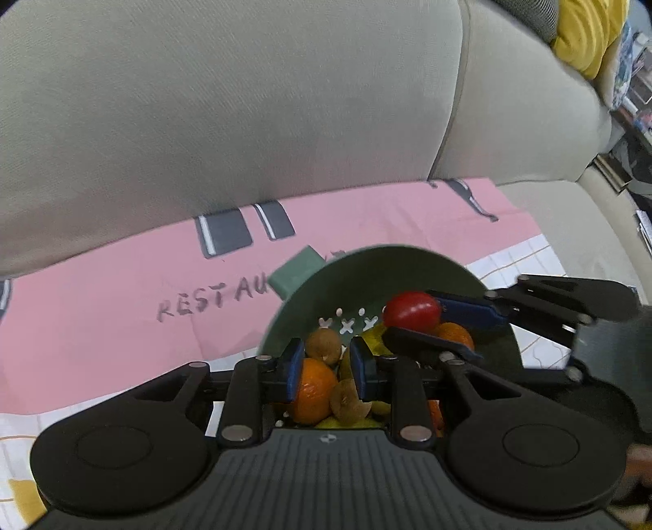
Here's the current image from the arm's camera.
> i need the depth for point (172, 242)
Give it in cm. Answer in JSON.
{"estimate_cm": 24.3}
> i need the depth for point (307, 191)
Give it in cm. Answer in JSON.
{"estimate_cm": 30.5}
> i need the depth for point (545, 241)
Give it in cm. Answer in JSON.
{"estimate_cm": 35.4}
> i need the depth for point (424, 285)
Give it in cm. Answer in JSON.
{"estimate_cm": 21.5}
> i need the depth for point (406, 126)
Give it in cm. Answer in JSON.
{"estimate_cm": 30.1}
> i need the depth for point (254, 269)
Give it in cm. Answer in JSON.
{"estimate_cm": 24.4}
